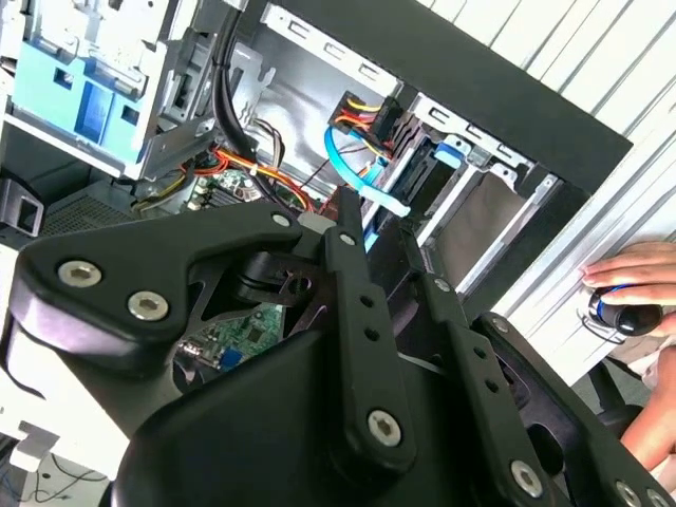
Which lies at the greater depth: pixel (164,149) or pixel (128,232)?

pixel (164,149)

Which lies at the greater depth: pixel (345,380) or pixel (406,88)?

pixel (406,88)

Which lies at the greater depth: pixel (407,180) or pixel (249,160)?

pixel (249,160)

